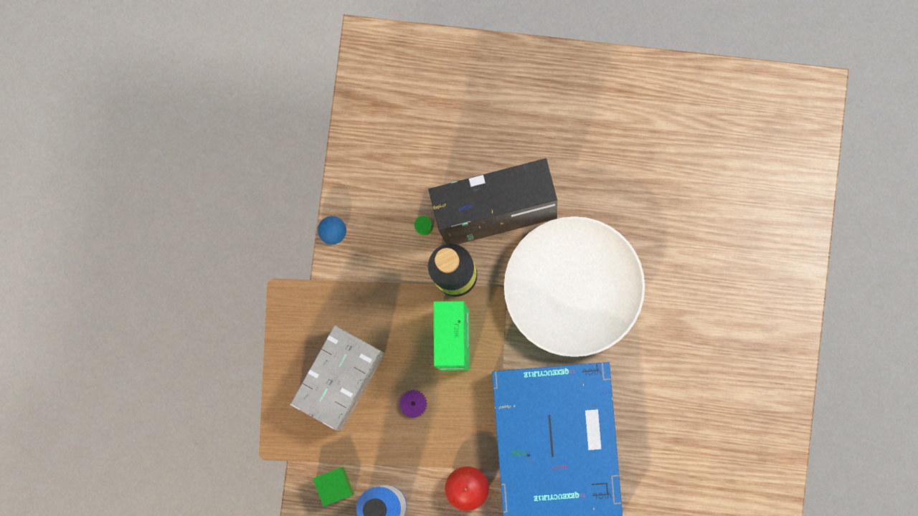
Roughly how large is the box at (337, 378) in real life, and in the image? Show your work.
Real size ≈ 12.1 cm
Edges: (315, 418), (359, 339)
Size in pixels = √((359 - 315)² + (418 - 339)²) = 90 px
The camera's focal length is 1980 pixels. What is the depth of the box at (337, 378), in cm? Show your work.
Depth = focal length × real size / size in pixels = 1980 × 12.1 / 90 = 266.2 cm
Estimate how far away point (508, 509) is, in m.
2.65
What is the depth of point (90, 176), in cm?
372.9
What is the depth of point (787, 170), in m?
2.73
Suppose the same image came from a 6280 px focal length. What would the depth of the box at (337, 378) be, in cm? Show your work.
Depth = focal length × real size / size in pixels = 6280 × 12.1 / 90 = 844.3 cm
